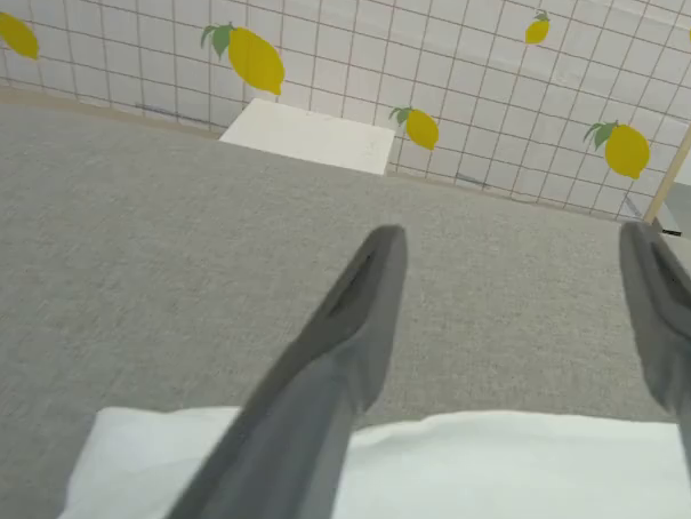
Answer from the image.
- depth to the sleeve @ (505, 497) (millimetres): 205
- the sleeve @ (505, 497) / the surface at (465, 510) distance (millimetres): 16
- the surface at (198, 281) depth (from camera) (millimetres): 287
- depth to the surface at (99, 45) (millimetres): 893
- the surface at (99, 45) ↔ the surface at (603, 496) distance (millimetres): 916
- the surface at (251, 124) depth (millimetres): 849
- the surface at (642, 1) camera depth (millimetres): 680
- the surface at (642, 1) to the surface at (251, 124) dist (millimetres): 583
